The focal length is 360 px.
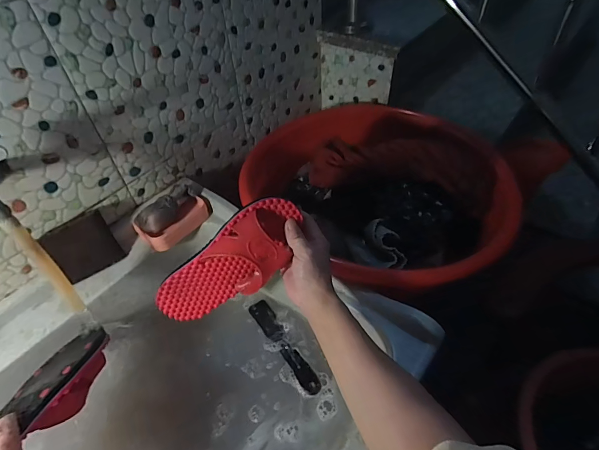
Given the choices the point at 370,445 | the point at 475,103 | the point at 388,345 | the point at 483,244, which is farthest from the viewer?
the point at 475,103

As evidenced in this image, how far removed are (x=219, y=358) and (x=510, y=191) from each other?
62.0 centimetres

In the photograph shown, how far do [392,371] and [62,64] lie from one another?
1.927ft

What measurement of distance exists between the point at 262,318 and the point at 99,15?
544 mm

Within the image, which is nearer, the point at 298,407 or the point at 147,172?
the point at 298,407

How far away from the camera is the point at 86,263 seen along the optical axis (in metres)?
0.62

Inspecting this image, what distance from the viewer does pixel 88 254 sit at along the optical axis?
61.7cm

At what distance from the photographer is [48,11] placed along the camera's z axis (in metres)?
0.46

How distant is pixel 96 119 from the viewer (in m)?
0.56

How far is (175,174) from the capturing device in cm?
73.3

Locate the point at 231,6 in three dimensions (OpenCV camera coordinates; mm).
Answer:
(-125, -400, 663)

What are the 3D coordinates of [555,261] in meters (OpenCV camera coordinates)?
(0.539, 0.078, 0.759)

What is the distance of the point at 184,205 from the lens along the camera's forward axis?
691mm

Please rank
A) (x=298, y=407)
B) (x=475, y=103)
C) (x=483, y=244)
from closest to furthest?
(x=298, y=407), (x=483, y=244), (x=475, y=103)

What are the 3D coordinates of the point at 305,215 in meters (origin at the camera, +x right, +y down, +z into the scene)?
(0.009, -0.014, 0.520)

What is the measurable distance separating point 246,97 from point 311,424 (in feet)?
2.13

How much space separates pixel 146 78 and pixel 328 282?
1.474ft

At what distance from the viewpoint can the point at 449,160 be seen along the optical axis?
67.4 centimetres

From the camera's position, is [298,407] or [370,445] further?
[298,407]

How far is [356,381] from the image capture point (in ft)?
1.38

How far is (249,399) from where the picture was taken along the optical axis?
0.59 m

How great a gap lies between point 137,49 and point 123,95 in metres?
0.07
